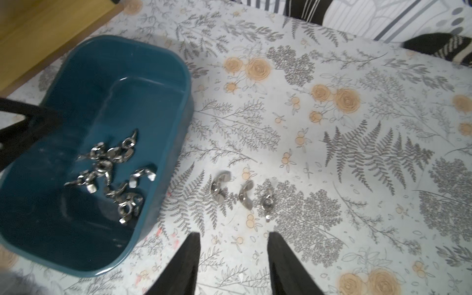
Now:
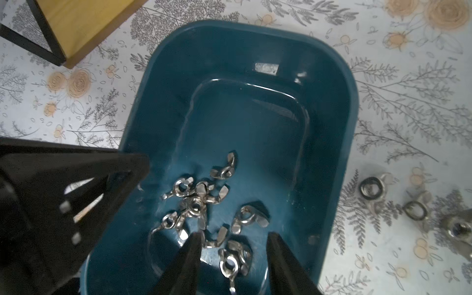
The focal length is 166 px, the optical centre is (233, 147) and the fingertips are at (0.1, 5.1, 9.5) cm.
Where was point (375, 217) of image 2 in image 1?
[222, 205]
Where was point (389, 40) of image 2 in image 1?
[227, 87]
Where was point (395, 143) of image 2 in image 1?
[232, 153]
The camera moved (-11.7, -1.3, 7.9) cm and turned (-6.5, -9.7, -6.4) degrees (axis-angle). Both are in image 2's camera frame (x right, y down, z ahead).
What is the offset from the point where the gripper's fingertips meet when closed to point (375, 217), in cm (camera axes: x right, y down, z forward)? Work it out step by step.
Match in image 1: (222, 205)
Lens distortion: small
Corrected for the turn = (222, 205) rotated by (6.5, 9.7, 6.4) degrees = (245, 185)
Parallax in x = 245 − 375 = -130 px
Pixels from centre = 245 − 233 = 12 px
Depth = (focal length × move right − pixels from centre × move ahead) ÷ parallax = (166 × (-11.7) − 12 × 7.9) ÷ (-130) = (-1942.2 − 94.8) ÷ (-130) = -2037 ÷ (-130) = 15.7 cm
Right of the camera ≈ 13.5 cm
Down from the camera ≈ 6.1 cm
Offset = (right, down, depth) − fingertips = (13.5, 6.1, 15.7) − (0.1, 5.1, 9.5) = (13.4, 1.0, 6.2) cm
Would closing now pinch that exact spot? no
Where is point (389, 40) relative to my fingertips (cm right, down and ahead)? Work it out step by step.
Match in image 1: (227, 87)
Lens distortion: small
Corrected for the turn = (227, 87) rotated by (6.5, 9.7, 6.4) degrees = (264, 65)
Parallax in x = 264 − 389 = -125 px
Pixels from centre = 264 − 233 = 31 px
Depth = (focal length × move right − pixels from centre × move ahead) ÷ parallax = (166 × (-11.7) − 31 × 7.9) ÷ (-125) = (-1942.2 − 244.9) ÷ (-125) = -2187.1 ÷ (-125) = 17.5 cm
Right of the camera ≈ 16.5 cm
Down from the camera ≈ -10.6 cm
Offset = (right, down, depth) − fingertips = (16.5, -10.6, 17.5) − (0.1, 5.1, 9.5) = (16.4, -15.7, 8.0) cm
Would closing now pinch that exact spot? no
